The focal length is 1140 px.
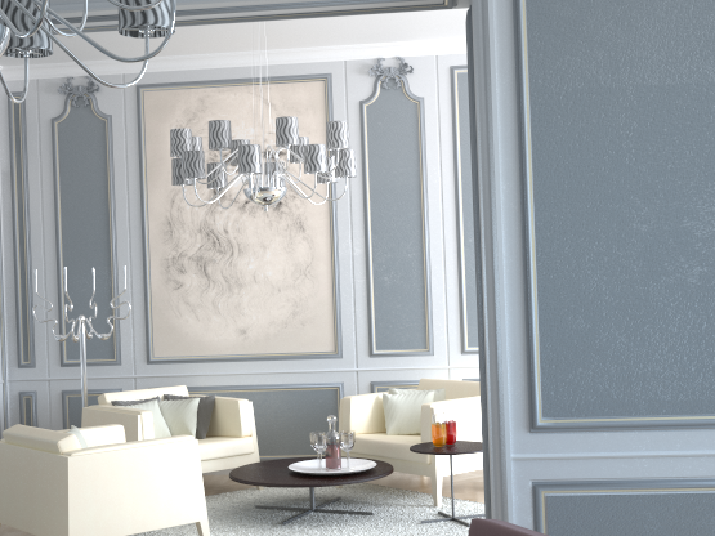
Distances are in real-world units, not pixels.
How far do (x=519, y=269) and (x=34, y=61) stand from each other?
4.70m

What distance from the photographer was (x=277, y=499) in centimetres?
648

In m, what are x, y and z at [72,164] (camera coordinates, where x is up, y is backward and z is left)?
(0.69, -7.52, 1.89)

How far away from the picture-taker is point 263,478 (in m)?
5.87

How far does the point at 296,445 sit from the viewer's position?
7.40 metres

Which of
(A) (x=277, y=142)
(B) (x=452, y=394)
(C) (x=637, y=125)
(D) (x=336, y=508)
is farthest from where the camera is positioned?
(B) (x=452, y=394)

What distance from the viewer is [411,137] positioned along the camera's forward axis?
24.2 ft

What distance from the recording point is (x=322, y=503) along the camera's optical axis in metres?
6.34

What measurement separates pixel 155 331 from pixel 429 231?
191 centimetres

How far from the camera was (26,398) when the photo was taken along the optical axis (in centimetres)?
753

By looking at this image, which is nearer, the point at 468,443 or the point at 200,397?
the point at 468,443

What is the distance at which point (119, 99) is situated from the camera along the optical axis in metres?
7.50

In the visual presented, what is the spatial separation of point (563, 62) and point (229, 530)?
10.2ft

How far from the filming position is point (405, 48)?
24.1ft

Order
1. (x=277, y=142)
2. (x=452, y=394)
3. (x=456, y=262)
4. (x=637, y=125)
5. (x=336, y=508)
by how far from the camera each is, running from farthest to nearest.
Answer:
(x=456, y=262) > (x=452, y=394) > (x=336, y=508) > (x=277, y=142) > (x=637, y=125)

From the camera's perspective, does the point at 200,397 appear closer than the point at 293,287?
Yes

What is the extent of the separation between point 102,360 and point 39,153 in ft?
4.72

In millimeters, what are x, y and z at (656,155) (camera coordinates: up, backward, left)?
(357, -3668, -945)

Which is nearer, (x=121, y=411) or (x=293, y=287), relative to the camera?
(x=121, y=411)

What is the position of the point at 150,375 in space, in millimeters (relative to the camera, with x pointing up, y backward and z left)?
(-709, -7468, 1367)

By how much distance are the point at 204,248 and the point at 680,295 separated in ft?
14.1

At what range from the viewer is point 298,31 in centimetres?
685

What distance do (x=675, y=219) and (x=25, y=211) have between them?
5031 mm
